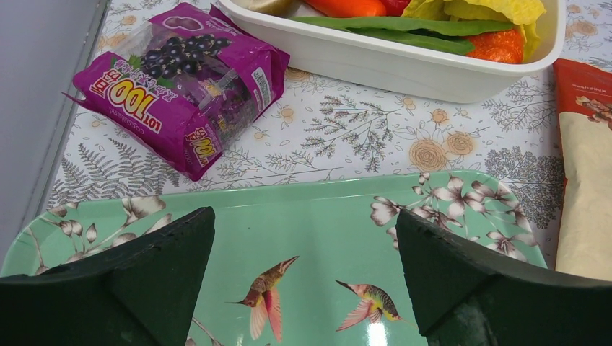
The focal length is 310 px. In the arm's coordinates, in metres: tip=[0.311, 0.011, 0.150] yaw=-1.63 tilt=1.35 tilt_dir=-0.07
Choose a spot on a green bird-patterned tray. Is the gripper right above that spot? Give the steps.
Green bird-patterned tray: at (304, 246)
Where the gripper would land: (302, 268)
Offset right in the image ~ 0.002 m
Offset up in the image ~ 0.019 m
Image right, in the arm's axes = (cos(yaw), sin(yaw)) = (cos(-1.63), sin(-1.63)) = (-0.059, -0.998)
Image up, in the arm's axes = (-sin(yaw), cos(yaw)) = (0.998, -0.059)
Move = offset right * image right + offset up * image up = 0.002 * (-0.059, -0.998) + 0.019 * (0.998, -0.059) = (0.019, -0.003) m
New position = tip + move = (0.311, 0.011) + (0.019, -0.003) = (0.330, 0.008) m
Distance to move = sqrt(0.019**2 + (-0.003)**2) = 0.019 m
Lined up (within 0.02 m)? 0.019 < 0.02, so yes
